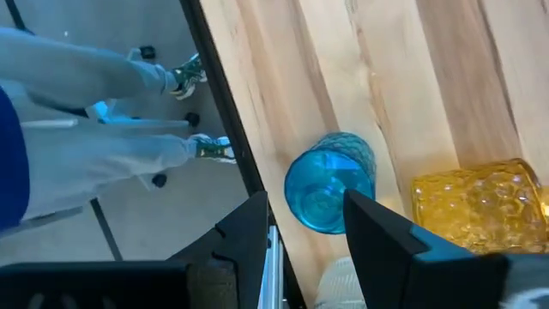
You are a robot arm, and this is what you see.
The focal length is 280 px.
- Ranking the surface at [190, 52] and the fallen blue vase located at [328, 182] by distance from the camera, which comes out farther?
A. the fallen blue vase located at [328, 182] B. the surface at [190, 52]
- B
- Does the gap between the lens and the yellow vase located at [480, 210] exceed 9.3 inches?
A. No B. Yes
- A
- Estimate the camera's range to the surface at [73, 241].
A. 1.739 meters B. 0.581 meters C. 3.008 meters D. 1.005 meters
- A
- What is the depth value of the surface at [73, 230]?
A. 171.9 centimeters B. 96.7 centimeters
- A
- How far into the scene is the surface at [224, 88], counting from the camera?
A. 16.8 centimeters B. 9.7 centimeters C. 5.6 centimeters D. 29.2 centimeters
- D
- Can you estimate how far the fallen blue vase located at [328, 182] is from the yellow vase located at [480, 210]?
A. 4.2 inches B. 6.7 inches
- A
